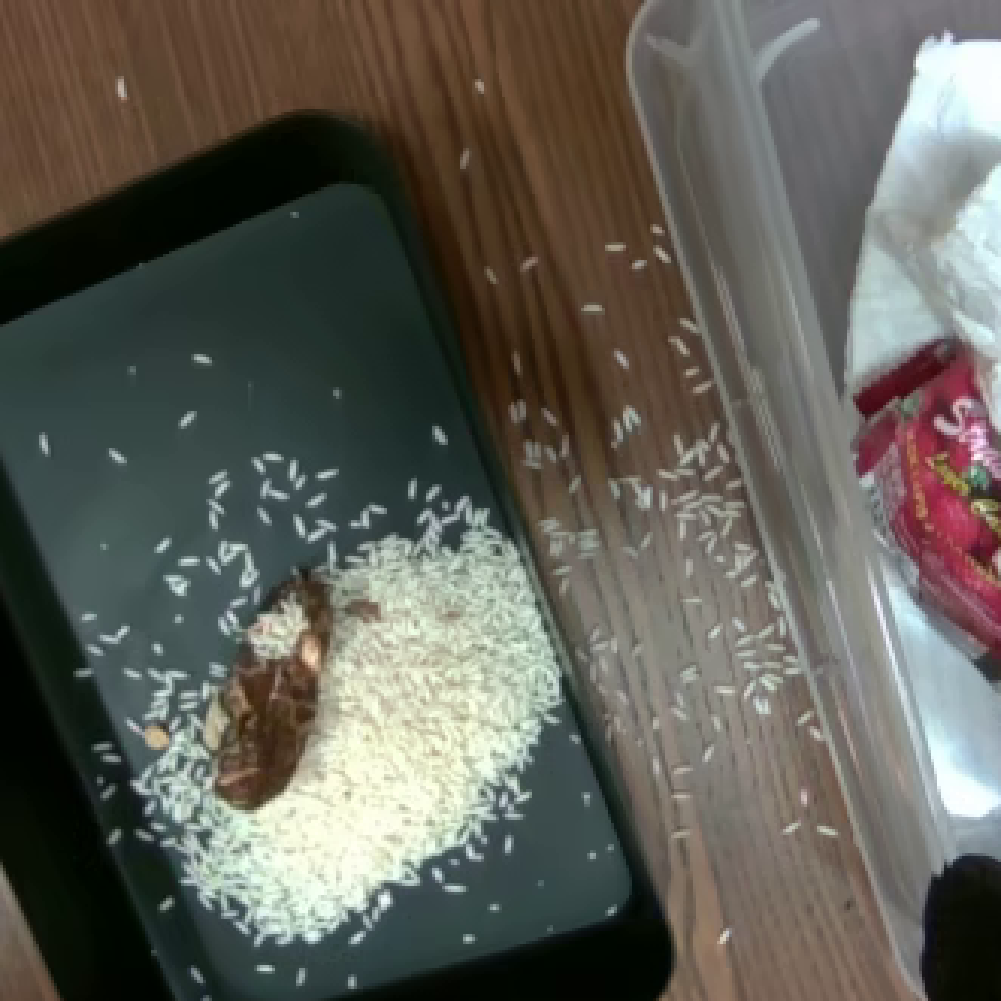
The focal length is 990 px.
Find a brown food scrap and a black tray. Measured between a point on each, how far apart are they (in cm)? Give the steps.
Brown food scrap: pixel (267, 697), depth ≈ 29.4 cm
Black tray: pixel (249, 261), depth ≈ 29.6 cm
Offset across the image ≈ 13.1 cm
Depth offset = 29.6 − 29.4 = 0.2 cm
Distance = √(offset across the image² + depth offset²) = √(13.1² + 0.2²) = 13.1 cm
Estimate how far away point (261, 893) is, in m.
0.330
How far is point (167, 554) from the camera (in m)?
0.314
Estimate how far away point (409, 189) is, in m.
0.291
